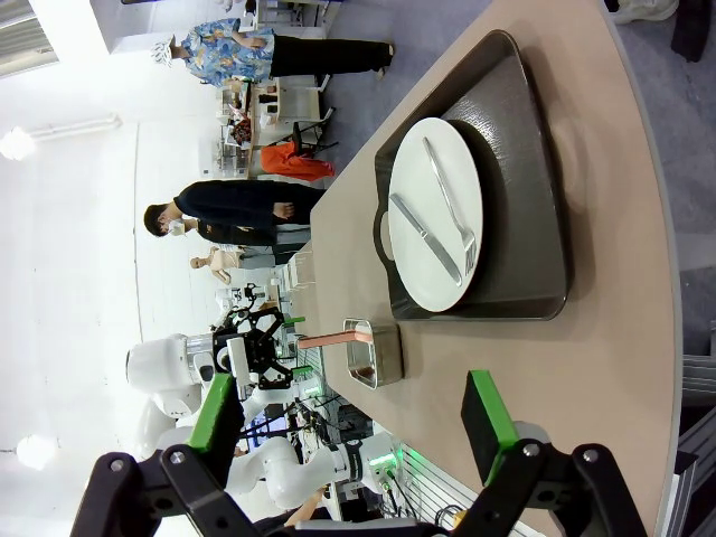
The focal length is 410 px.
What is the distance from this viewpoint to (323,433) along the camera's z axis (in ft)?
7.353

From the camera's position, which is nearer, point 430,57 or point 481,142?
point 481,142

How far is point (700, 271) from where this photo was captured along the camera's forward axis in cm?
85.9

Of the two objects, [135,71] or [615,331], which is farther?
[135,71]

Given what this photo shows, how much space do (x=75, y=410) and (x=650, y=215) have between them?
4911 mm

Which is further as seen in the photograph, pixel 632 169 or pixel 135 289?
pixel 135 289

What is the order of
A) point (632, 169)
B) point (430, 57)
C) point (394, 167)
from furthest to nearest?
point (430, 57) > point (394, 167) > point (632, 169)

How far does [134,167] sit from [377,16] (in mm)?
3093

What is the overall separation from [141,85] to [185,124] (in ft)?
2.435

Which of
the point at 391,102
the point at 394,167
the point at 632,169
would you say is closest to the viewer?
the point at 632,169

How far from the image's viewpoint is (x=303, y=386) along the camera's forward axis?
2.299 meters

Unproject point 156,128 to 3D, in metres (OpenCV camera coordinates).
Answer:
(-2.384, -1.725, 4.114)

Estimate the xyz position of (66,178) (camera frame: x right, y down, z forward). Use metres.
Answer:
(-3.337, -1.104, 3.664)

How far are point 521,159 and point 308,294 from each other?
2056 millimetres

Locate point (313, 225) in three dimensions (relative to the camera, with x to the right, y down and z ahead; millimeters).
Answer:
(-149, -163, 1313)

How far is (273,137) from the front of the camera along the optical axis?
429.5 centimetres

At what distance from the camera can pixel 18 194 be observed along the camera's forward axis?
3396 millimetres

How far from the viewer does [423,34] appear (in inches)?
84.36

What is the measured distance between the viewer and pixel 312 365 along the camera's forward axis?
2.449 m

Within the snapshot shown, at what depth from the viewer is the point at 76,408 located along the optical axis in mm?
3507

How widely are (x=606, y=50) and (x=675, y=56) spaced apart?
3.294ft

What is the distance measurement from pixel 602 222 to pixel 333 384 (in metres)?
1.058

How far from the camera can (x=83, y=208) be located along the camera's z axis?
3734 millimetres
